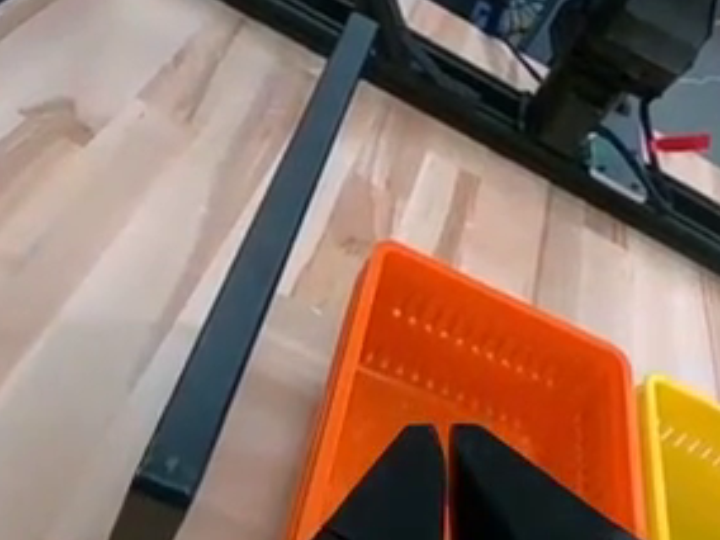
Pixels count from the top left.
**Question:** Work out which of the surface at <455, 396> and the surface at <188, 302> is closer to the camera.
**Answer:** the surface at <455, 396>

**Question:** The surface at <432, 133> is how far from the camera?
**Answer:** 61.9 cm

**Question:** If you stretched a string from the surface at <282, 422> straight to the surface at <655, 381>, how long would it be?
**Answer:** 15.3 cm

**Question:** closer one? the surface at <384, 371> / the surface at <270, 57>
**Answer:** the surface at <384, 371>

**Question:** Estimate the distance from the camera to the surface at <282, 422>.
**Answer:** 32.4 cm

**Question:** Distance between the surface at <432, 133> and the surface at <270, 57> please
**Answer:** 12.8 cm

**Question:** For this image, determine the depth of the surface at <655, 381>.
**Answer:** 33.5 cm

